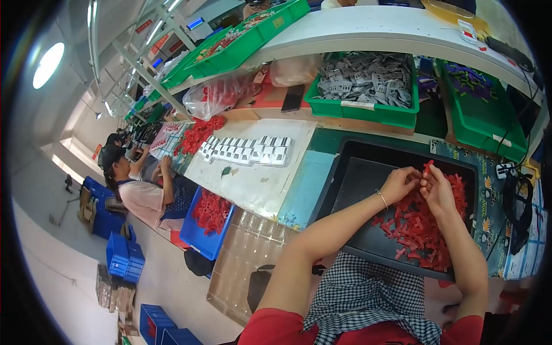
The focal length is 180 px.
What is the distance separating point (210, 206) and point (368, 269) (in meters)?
0.926

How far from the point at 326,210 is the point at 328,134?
0.292 m

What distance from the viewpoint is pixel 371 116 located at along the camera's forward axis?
1.523 ft

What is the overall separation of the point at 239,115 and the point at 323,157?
567 mm

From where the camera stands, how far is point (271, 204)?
607mm

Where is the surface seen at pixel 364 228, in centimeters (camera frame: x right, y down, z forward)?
(22.5, 16.7, 44.2)

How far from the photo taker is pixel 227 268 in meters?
0.779

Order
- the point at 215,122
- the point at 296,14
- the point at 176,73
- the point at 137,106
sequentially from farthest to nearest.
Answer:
the point at 137,106, the point at 215,122, the point at 176,73, the point at 296,14

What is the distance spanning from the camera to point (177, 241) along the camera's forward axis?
3.617 feet

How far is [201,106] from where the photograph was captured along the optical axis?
78.8 cm

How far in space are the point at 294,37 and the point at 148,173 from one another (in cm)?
195.2

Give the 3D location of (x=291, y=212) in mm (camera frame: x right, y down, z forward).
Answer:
(25, 138, 556)

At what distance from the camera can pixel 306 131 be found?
696 millimetres

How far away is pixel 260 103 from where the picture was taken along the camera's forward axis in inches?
30.60

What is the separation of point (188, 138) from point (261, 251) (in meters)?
0.812

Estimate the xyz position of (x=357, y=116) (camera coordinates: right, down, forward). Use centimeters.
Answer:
(22.6, -16.3, 49.3)

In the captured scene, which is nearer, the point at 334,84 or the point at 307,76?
the point at 334,84

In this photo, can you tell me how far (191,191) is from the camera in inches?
45.55

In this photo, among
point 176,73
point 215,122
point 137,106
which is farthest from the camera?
point 137,106

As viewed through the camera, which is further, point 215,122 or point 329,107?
point 215,122

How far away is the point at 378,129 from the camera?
56.4 centimetres

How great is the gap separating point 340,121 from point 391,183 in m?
0.348

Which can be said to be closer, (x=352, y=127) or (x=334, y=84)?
(x=334, y=84)
